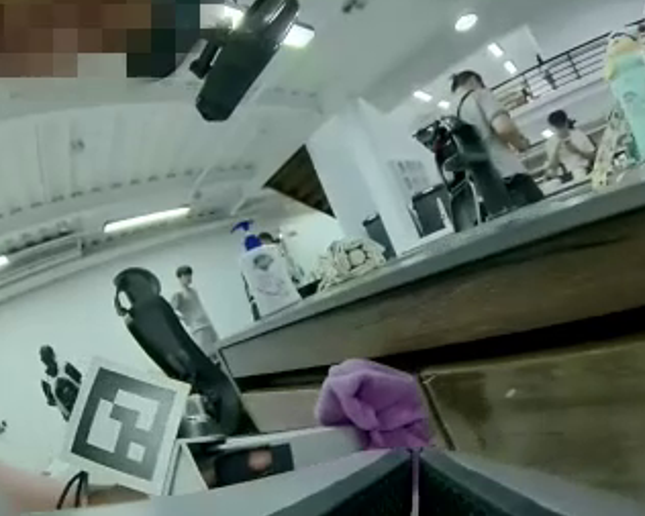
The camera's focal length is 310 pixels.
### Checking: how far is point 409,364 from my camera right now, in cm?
24.4 cm from the camera.

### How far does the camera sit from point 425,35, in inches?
That's 112.4 in.

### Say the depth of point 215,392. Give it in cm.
Point 215,392 sits about 121.7 cm away.

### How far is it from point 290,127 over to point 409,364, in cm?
About 418.0 cm, straight-line.

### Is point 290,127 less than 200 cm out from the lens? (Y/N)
N

